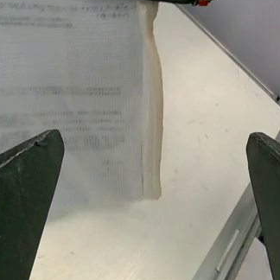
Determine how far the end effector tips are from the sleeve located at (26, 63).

roughly 174 mm

